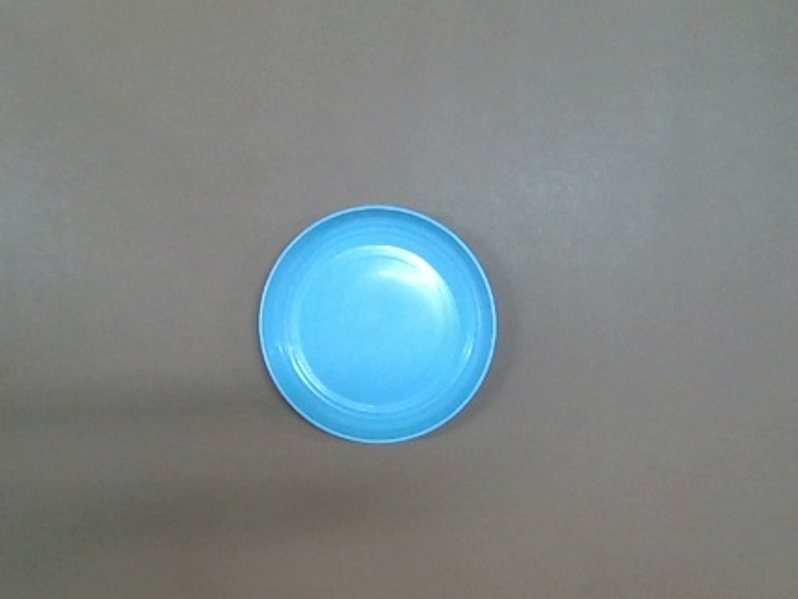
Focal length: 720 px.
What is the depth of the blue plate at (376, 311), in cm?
59.8
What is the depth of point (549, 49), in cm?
57.5
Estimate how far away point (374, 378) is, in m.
0.625
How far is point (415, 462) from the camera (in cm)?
64.1
